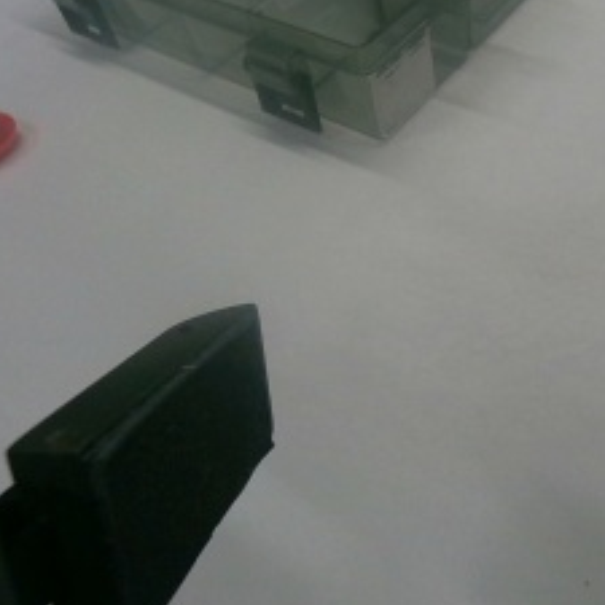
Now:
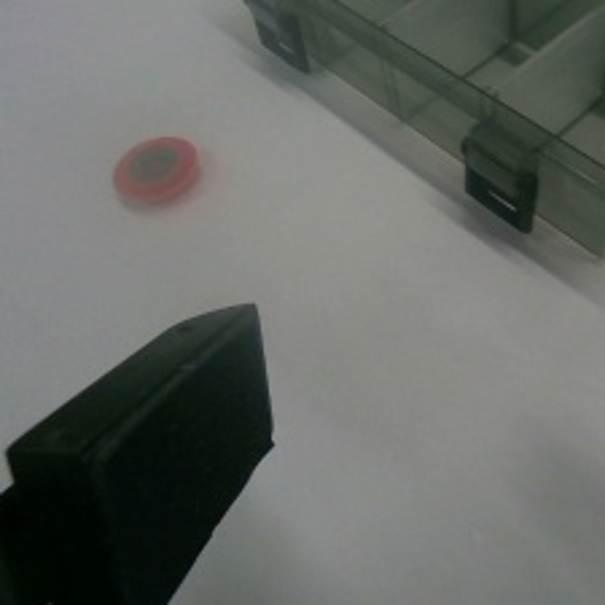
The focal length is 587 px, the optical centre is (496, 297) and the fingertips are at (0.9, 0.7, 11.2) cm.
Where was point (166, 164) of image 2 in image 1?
out of view
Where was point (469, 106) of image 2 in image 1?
[240, 27]
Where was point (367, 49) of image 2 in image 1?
[155, 4]
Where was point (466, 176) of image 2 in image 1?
[259, 96]
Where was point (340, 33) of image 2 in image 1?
out of view
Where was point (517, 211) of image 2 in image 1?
[305, 115]
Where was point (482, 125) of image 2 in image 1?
[254, 40]
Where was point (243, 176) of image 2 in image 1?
[64, 135]
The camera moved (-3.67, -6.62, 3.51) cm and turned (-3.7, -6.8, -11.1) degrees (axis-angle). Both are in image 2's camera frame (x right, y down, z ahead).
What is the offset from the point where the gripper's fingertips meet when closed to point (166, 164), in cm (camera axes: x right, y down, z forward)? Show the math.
Match in image 1: out of view, so can't triangulate
Estimated depth ≈ 20.7 cm
Right of the camera ≈ -11.8 cm
Down from the camera ≈ -4.7 cm
From the fingertips = (right, down, depth) - fingertips = (-11.8, -4.7, 20.7) - (0.9, 0.7, 11.2) = (-12.7, -5.4, 9.5) cm
Would the fingertips close on that exact spot? no
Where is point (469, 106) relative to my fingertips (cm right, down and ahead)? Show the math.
Match in image 1: (240, 27)
Lens distortion: small
Corrected for the turn = (240, 27) rotated by (3.7, 6.8, 11.1) degrees = (371, -47)
Disparity in y = -47 - 106 = -153 px
Pixels from centre = -47 - 297 = -344 px
Depth = (focal length × move down - pixels from centre × move ahead) / disparity = (587 × (-6.62) - (-344) × 3.51) / (-153) = (-3885.94 - (-1207.44)) / (-153) = -2678.5 / (-153) = 17.5 cm
Right of the camera = (x - centre x) × depth / focal length = (469 - 496) × 17.5 / 587 = -0.8 cm
Down from the camera = (y - centre y) × depth / focal length = (106 - 297) × 17.5 / 587 = -5.7 cm
From the fingertips = (right, down, depth) - fingertips = (-0.8, -5.7, 17.5) - (0.9, 0.7, 11.2) = (-1.7, -6.4, 6.3) cm
Would the fingertips close on that exact spot? no
